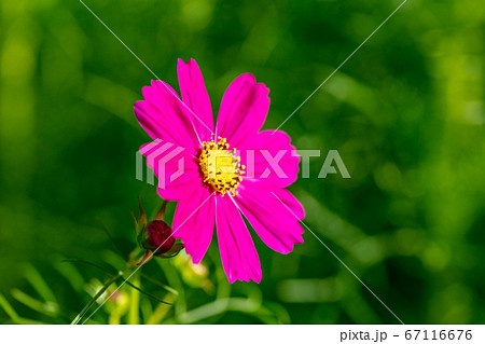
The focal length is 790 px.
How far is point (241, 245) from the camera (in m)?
0.254
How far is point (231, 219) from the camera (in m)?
0.259
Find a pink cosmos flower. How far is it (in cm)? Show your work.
Position in the image: (221, 169)
Endpoints: (178, 62), (260, 279)
Size in pixels = √((260 - 178)² + (279 - 62)²) = 232 px
Real size ≈ 7.8 cm
Distance from the camera = focal length × real size / size in pixels = 790 × 7.8 / 232 = 26.6 cm
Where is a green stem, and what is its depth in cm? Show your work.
Position in the image: (96, 298)
Endpoints: (71, 324), (122, 271)
Size in pixels = √((122 - 71)² + (324 - 271)²) = 74 px
Real size ≈ 2.0 cm
Distance from the camera = focal length × real size / size in pixels = 790 × 2.0 / 74 = 21.4 cm
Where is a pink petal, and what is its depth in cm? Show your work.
Position in the image: (235, 243)
Endpoints: (221, 196), (247, 280)
Size in pixels = √((247 - 221)² + (280 - 196)²) = 88 px
Real size ≈ 2.8 cm
Distance from the camera = focal length × real size / size in pixels = 790 × 2.8 / 88 = 25.1 cm
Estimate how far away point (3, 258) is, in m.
0.358
